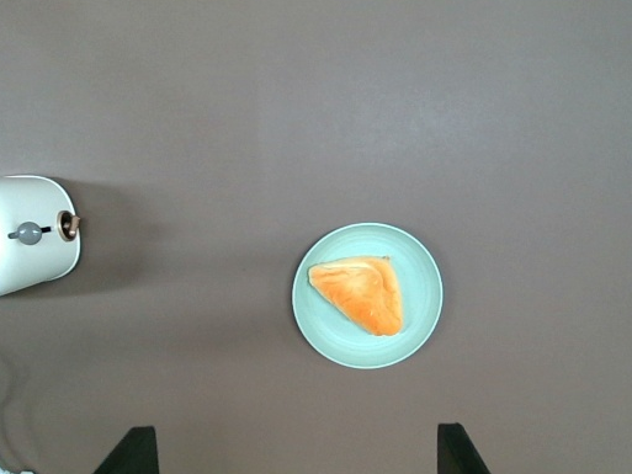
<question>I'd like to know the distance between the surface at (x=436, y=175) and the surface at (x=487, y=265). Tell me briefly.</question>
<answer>Approximately 0.142 m.</answer>
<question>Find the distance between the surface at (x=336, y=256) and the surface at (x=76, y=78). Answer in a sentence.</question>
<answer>It comes to 0.405 m.</answer>
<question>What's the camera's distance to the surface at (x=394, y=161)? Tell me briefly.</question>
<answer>Depth: 0.627 m.</answer>
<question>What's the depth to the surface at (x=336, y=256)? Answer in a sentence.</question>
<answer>I'd estimate 0.633 m.</answer>
